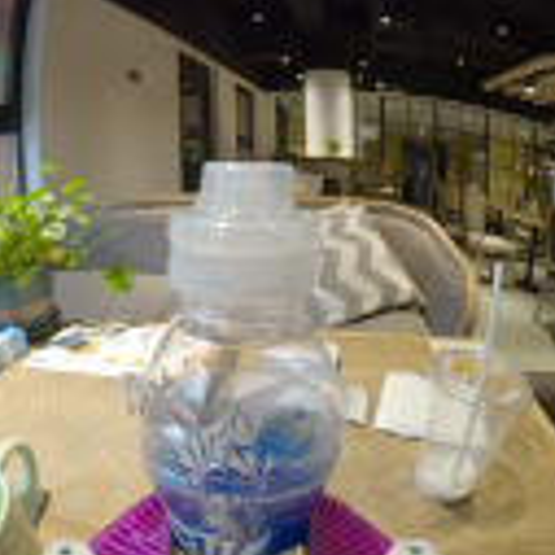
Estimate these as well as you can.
Can you measure the leafy plant at [6, 238] to the spot at pixel [487, 150]?
A. 45 ft B. 11 ft C. 90 ft D. 22 ft
D

Can you measure the spot at pixel [211, 404] to the spot at pixel [487, 294]?
A. 2 ft B. 6 ft C. 3 ft D. 12 ft
D

Can you measure the spot at pixel [207, 115] to the spot at pixel [246, 281]?
A. 16 ft B. 8 ft
A

Can you measure the spot at pixel [504, 373] to the spot at pixel [434, 50]?
A. 35 ft B. 18 ft
B

Would you say the leafy plant at [6, 238] or the spot at pixel [487, 150] is farther from the camera?
A. the leafy plant at [6, 238] B. the spot at pixel [487, 150]
B

Let me know the depth of the spot at pixel [434, 50].
A. 9 ft B. 14 ft
B

Along the viewing direction, how far away is the spot at pixel [487, 294]?
A. 6 ft B. 11 ft
B

